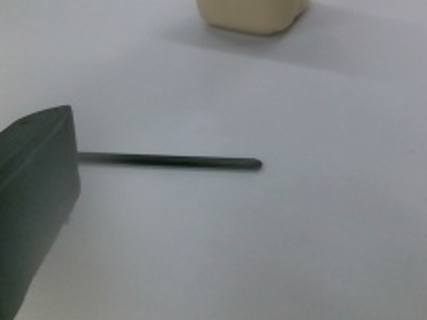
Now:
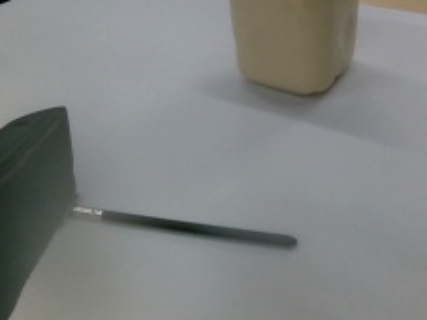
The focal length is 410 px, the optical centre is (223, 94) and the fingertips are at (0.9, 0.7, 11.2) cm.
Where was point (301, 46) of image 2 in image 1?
out of view
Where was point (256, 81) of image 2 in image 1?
[218, 25]
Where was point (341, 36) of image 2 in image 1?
out of view
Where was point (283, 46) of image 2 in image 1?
out of view
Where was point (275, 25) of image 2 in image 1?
out of view
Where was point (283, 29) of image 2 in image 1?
out of view
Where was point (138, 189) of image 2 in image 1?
[107, 130]
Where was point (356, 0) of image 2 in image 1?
out of view
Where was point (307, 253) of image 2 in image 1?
[272, 174]
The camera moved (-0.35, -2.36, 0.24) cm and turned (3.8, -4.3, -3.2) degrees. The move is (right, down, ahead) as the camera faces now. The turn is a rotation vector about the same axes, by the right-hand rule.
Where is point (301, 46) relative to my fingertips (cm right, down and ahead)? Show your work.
Match in image 1: out of view, so can't triangulate
Depth by eye ≈ 29.3 cm
Right of the camera = (x - centre x) × depth / focal length = (301 - 223) × 29.3 / 410 = 5.6 cm
Down from the camera = (y - centre y) × depth / focal length = (46 - 94) × 29.3 / 410 = -3.4 cm
From the fingertips = (right, down, depth) - fingertips = (5.6, -3.4, 29.3) - (0.9, 0.7, 11.2) = (4.7, -4.1, 18.1) cm
If I closed now, would that point be between the fingertips? no
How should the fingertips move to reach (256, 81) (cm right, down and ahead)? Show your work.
Match in image 1: (218, 25)
Lens distortion: small
Corrected for the turn = (218, 25) rotated by (-3.8, 4.3, 3.2) degrees = (252, 53)
Parallax in y = 53 - 81 = -28 px
Pixels from centre = 53 - 94 = -41 px
Depth = (focal length × move down - pixels from centre × move ahead) / parallax = (410 × (-2.36) - (-41) × 0.24) / (-28) = (-967.6 - (-9.84)) / (-28) = -957.76 / (-28) = 34.2 cm
Right of the camera = (x - centre x) × depth / focal length = (256 - 223) × 34.2 / 410 = 2.8 cm
Down from the camera = (y - centre y) × depth / focal length = (81 - 94) × 34.2 / 410 = -1.1 cm
From the fingertips = (right, down, depth) - fingertips = (2.8, -1.1, 34.2) - (0.9, 0.7, 11.2) = (1.9, -1.8, 23.0) cm
If I closed now, would that point be between the fingertips? no
